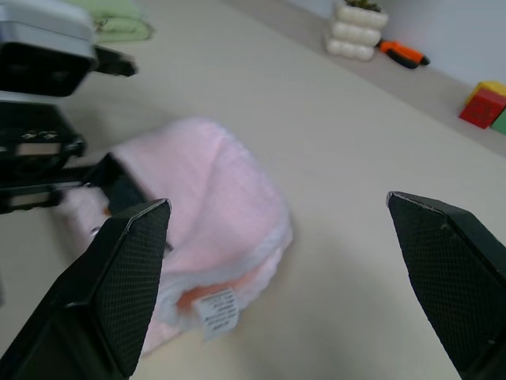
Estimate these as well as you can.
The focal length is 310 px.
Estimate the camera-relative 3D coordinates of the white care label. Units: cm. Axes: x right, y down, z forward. (-1.8, 6.5, 16.9)
